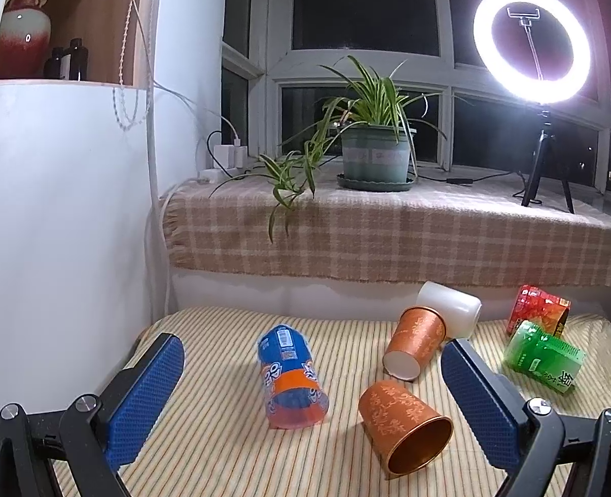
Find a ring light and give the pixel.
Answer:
(532, 41)

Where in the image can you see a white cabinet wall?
[30,234]

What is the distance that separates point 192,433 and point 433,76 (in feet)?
4.15

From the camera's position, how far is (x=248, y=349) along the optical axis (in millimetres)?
428

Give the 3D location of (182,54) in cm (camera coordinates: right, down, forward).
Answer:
(-25.0, -39.3, 51.0)

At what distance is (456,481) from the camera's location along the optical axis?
210 millimetres

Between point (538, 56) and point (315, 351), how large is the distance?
2.265 ft

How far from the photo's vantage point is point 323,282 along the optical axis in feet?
1.69

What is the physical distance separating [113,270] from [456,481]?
521 millimetres

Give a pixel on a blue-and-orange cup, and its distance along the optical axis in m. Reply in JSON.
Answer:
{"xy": [291, 381], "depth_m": 0.288}

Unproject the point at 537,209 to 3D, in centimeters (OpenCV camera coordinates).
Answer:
(42.5, -7.3, 45.4)

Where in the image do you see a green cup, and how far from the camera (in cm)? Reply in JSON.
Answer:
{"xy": [542, 356], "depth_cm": 30.4}

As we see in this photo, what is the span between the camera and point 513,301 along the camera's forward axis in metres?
0.47

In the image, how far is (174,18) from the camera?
0.45 meters

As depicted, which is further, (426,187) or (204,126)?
(204,126)

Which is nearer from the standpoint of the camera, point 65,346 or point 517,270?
point 65,346

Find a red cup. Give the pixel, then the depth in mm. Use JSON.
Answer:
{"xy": [537, 307], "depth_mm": 373}

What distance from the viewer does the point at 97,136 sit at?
351mm

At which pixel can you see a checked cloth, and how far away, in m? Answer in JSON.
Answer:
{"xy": [385, 239], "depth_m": 0.471}

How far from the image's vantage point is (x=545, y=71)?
0.40 metres

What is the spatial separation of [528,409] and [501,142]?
133.5cm

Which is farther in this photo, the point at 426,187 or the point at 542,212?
the point at 426,187

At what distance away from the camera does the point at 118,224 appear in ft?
1.39
